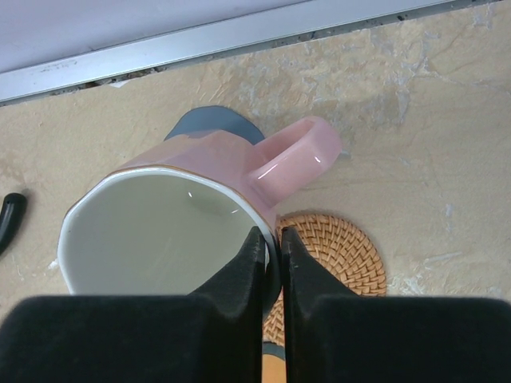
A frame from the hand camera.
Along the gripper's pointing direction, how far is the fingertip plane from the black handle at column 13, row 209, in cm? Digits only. 6.4
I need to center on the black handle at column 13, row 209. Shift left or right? left
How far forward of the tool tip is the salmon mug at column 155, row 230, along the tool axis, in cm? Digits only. 0.7
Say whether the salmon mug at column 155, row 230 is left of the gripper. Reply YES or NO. YES
